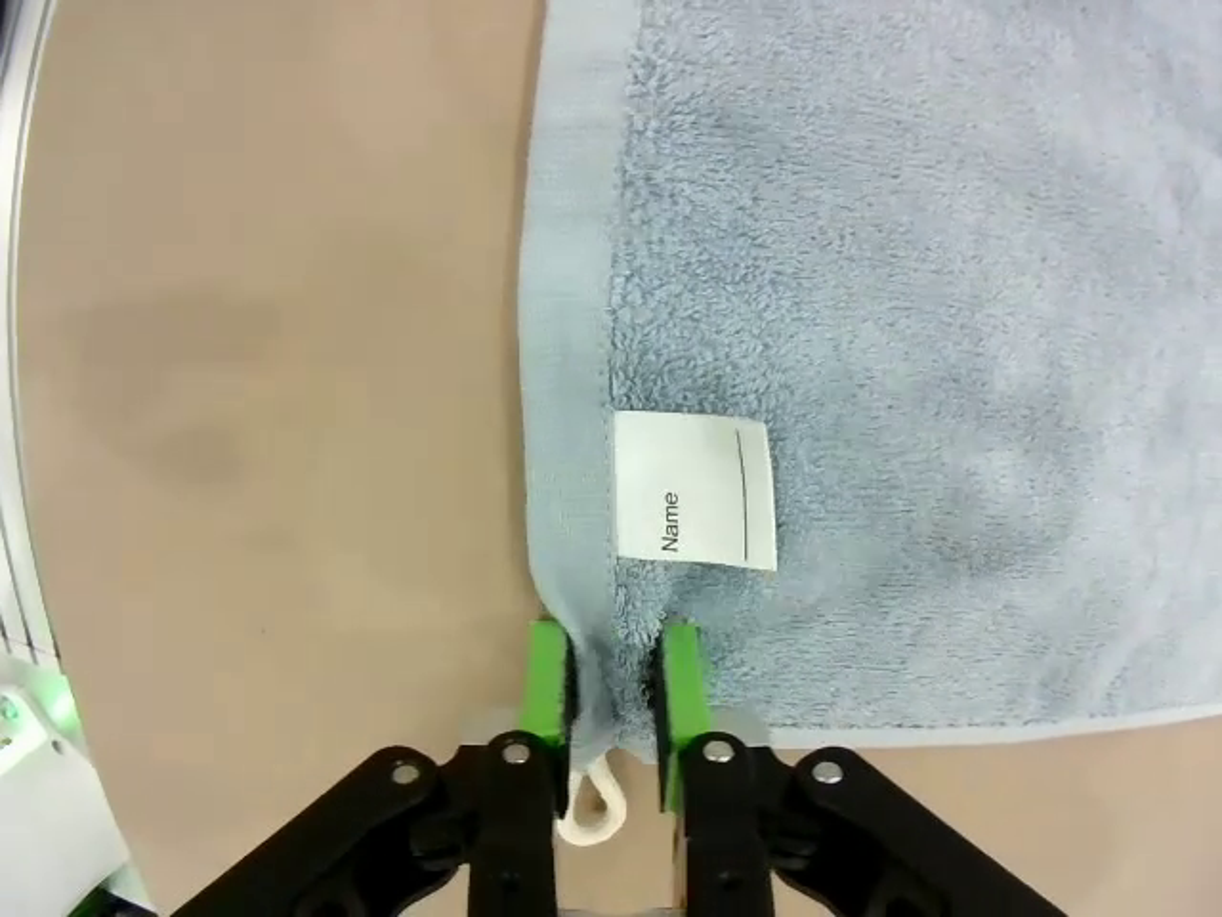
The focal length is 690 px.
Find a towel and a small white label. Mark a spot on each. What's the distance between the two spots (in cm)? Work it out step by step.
Towel: at (905, 234), depth: about 12.7 cm
Small white label: at (694, 472), depth: about 13.9 cm
Difference in the image plane: about 6.5 cm
Depth difference = 13.9 - 12.7 = 1.2 cm
Distance = sqrt(difference in the image plane^2 + depth difference^2) = sqrt(6.5^2 + 1.2^2) = 6.6 cm
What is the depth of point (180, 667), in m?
0.16
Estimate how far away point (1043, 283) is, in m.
0.13
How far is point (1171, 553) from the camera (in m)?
0.15
